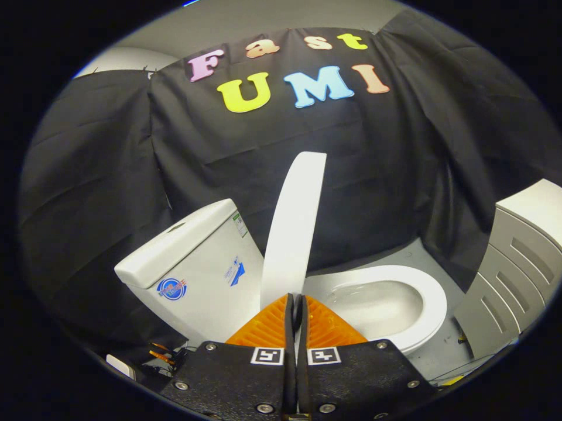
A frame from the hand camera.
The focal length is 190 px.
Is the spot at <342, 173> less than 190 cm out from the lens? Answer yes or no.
yes
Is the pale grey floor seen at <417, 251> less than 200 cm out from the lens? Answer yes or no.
yes
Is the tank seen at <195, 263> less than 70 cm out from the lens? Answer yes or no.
yes
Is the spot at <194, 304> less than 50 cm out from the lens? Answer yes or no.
yes
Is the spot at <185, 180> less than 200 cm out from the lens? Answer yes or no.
yes
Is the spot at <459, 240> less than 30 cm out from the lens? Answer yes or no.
no
